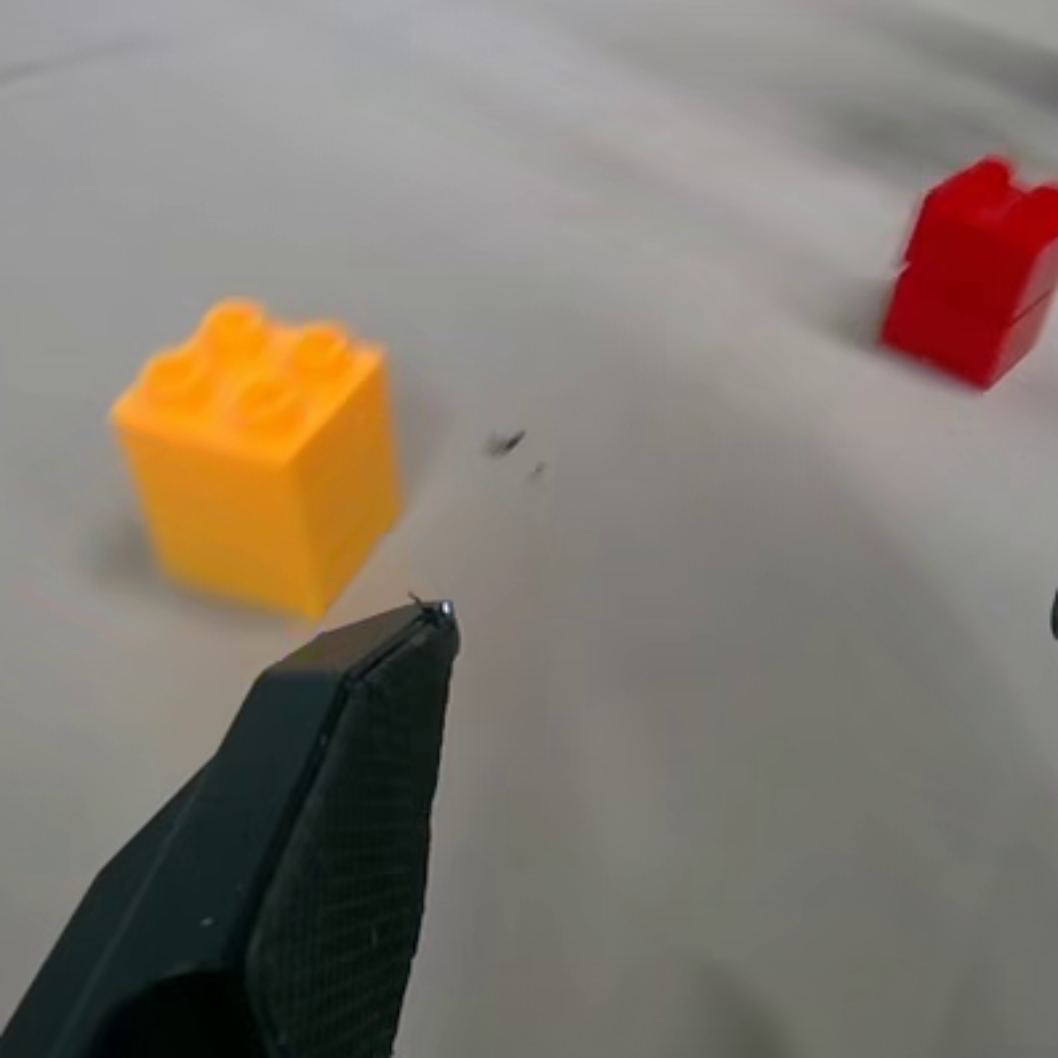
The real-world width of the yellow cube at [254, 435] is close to 5.0 centimetres.
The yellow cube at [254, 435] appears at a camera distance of 16.2 centimetres.
